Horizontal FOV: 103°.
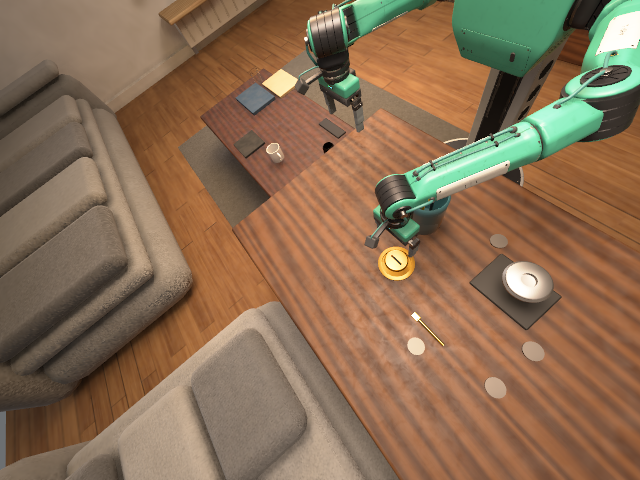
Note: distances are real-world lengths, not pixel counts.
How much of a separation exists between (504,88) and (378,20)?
0.64 m

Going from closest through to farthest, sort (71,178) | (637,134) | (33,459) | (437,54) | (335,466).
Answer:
1. (335,466)
2. (33,459)
3. (637,134)
4. (71,178)
5. (437,54)

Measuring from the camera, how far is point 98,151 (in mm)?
2337

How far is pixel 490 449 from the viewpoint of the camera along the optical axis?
2.015ft

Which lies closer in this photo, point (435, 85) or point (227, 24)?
point (435, 85)

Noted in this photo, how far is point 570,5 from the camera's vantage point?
23.80 inches

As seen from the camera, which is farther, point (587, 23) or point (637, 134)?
point (637, 134)

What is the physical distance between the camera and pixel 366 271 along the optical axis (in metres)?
0.88

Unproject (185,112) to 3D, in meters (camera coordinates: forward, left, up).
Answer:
(3.104, 1.652, 1.566)

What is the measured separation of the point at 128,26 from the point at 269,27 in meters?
1.76

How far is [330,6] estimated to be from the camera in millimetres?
3240

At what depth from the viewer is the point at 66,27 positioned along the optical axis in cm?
291.0

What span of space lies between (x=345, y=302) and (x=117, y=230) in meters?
1.72

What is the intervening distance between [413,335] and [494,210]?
500 mm

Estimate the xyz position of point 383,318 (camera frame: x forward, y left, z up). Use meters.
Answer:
(0.801, -0.201, -0.249)

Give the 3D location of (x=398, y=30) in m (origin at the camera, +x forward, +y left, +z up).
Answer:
(2.662, -0.827, 2.207)

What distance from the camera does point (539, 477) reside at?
0.57 meters

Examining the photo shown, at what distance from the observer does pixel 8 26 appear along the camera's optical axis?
2681mm

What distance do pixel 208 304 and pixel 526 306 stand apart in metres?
1.87

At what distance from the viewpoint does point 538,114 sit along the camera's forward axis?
1.439 ft

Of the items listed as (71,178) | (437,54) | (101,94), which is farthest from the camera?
(101,94)

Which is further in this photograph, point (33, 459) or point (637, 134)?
point (637, 134)

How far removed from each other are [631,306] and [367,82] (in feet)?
8.10
